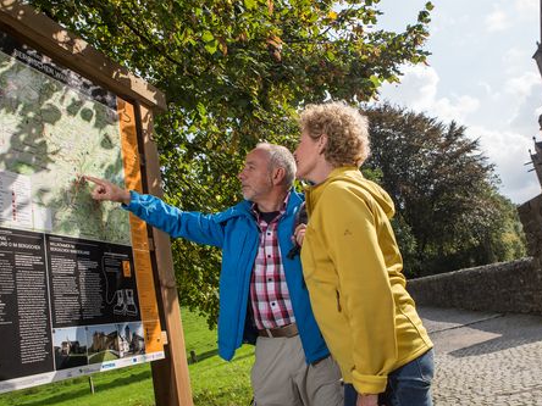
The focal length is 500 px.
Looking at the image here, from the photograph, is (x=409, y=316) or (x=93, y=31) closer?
(x=409, y=316)

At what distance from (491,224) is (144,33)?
99.0 ft

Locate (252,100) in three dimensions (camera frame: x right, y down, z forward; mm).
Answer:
(-199, -1082, 5255)

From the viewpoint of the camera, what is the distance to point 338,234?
6.27 feet

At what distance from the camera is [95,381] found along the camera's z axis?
1830 centimetres

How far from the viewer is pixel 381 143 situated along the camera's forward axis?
34811 millimetres

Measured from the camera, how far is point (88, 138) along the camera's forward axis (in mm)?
2982

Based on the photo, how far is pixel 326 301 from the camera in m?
2.07

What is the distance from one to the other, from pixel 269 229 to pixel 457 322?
14794 mm

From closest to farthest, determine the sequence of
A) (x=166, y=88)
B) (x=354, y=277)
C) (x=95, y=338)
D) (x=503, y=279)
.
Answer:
1. (x=354, y=277)
2. (x=95, y=338)
3. (x=166, y=88)
4. (x=503, y=279)

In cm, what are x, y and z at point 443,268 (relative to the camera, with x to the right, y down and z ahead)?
(1138, 433, 3302)

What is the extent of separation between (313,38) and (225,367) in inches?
387

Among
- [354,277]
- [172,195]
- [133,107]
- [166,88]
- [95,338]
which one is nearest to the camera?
[354,277]

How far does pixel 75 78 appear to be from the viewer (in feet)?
9.85

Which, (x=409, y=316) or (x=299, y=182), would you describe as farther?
(x=299, y=182)

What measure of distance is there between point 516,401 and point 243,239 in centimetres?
487

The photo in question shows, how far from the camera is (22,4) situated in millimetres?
2557

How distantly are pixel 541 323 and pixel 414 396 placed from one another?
475 inches

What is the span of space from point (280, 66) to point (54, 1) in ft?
9.40

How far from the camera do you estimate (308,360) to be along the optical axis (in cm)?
257

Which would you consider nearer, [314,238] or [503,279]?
[314,238]

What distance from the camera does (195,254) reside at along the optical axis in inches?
297

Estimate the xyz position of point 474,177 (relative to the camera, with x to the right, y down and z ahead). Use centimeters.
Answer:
(1356, -172, 3331)
